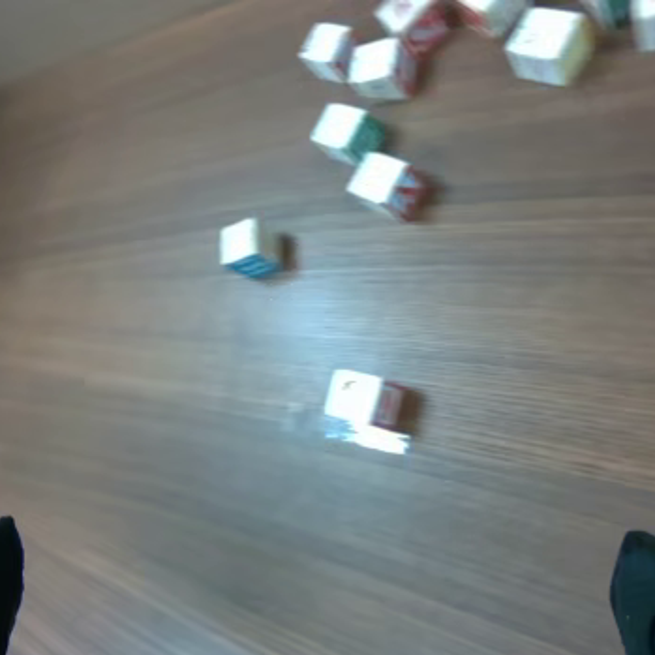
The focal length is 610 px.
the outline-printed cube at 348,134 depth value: 41.3 cm
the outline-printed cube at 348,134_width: 4.5 cm
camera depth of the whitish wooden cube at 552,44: 34.4 cm
